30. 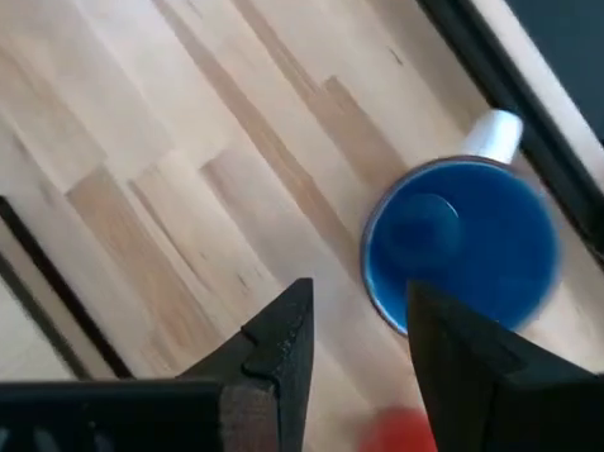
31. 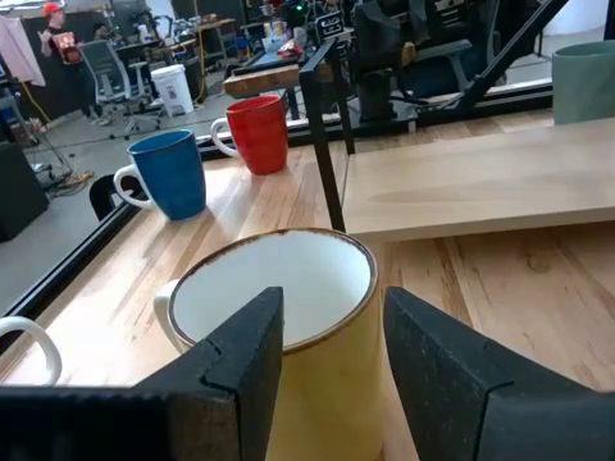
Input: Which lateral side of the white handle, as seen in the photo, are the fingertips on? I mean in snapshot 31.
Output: Right
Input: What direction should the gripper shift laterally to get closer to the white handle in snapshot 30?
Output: Right
